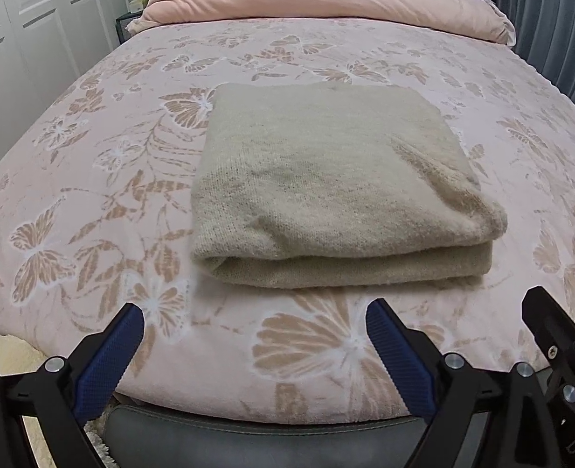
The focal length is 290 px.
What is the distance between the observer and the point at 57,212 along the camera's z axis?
0.820 feet

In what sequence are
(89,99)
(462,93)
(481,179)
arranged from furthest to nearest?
(462,93) > (89,99) > (481,179)

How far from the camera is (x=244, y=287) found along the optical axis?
21.5 centimetres

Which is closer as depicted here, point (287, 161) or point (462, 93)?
point (287, 161)

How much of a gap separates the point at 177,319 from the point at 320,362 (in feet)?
0.36

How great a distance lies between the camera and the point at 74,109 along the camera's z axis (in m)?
0.40

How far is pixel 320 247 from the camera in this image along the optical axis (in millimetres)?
187

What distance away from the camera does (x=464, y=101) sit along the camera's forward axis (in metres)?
0.44

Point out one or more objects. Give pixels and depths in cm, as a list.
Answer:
- bedspread (66, 178): 28.4 cm
- folded sweater (328, 178): 20.3 cm

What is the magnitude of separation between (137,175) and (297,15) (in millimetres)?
870

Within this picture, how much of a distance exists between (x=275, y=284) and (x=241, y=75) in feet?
1.34

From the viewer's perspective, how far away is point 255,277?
204mm

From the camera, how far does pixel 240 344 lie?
193 mm

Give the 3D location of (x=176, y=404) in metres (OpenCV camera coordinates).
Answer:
(-0.079, 0.130, 0.178)

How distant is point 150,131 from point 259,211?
0.26 m

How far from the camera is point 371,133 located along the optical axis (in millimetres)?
240

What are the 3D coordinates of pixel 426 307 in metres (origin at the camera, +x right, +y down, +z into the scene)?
(0.114, 0.059, 0.209)
